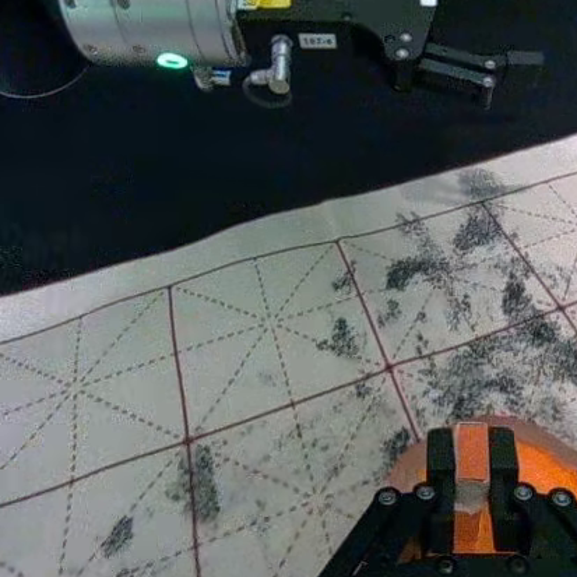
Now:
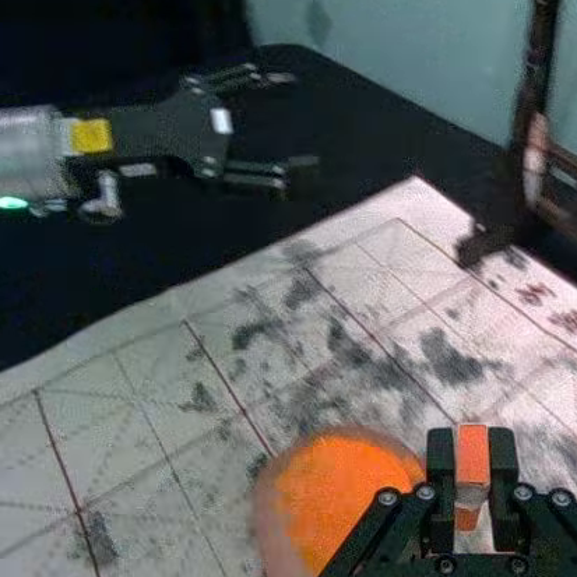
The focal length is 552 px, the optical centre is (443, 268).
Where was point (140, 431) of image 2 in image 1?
[268, 362]
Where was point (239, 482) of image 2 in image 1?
[372, 459]
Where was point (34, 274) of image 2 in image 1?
[192, 159]
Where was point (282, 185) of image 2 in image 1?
[492, 83]
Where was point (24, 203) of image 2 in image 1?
[187, 62]
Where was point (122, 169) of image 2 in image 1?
[300, 38]
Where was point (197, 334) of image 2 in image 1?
[348, 259]
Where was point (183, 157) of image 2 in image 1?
[375, 29]
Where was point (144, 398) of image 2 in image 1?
[279, 324]
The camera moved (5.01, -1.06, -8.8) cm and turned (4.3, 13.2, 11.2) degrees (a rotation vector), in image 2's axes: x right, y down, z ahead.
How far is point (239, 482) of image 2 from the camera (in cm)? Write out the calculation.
Same point in image 1: (372, 459)
Lens distortion: small
Corrected for the turn = (372, 459) rotated by (-4.3, -13.2, -11.2) degrees = (280, 542)
Shift in y = 542 - 482 = 60 px
Pixels from centre = 542 - 268 = 274 px
Depth = (focal length * move down - pixels from centre * move ahead) / shift = (552 * (-1.06) - 274 * (-8.8)) / 60 = (-585.12 - (-2411.2)) / 60 = 1826.08 / 60 = 30.4 cm
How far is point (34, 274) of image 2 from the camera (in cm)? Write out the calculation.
Same point in image 1: (192, 159)
Lens distortion: too large to triangulate
Depth by eye ~ 43.3 cm
